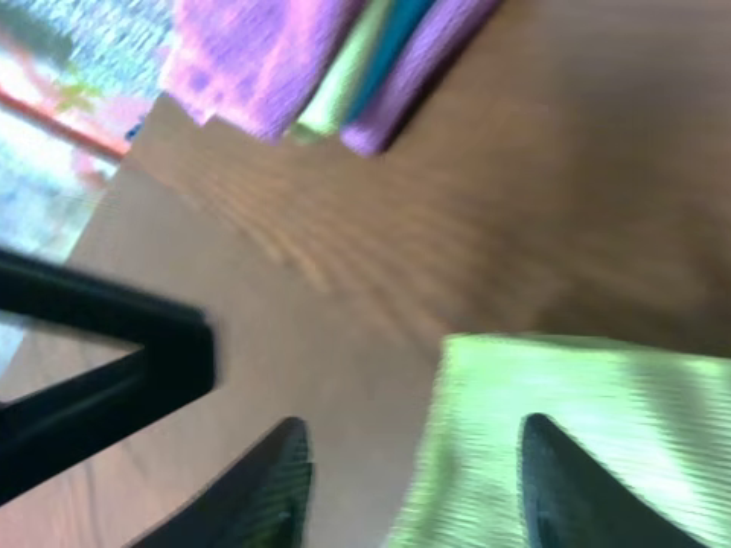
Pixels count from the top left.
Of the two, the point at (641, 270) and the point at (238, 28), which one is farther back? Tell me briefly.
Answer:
The point at (238, 28), by depth.
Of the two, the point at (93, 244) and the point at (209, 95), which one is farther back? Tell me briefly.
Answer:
The point at (93, 244), by depth.
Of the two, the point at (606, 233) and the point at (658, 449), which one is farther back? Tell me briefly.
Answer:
The point at (606, 233), by depth.
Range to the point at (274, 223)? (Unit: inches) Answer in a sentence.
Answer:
The camera is 14.5 inches from the point at (274, 223).
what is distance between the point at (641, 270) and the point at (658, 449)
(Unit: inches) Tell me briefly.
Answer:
Roughly 3.2 inches.
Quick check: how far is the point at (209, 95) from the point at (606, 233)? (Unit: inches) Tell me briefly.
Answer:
Around 9.6 inches, point to point.
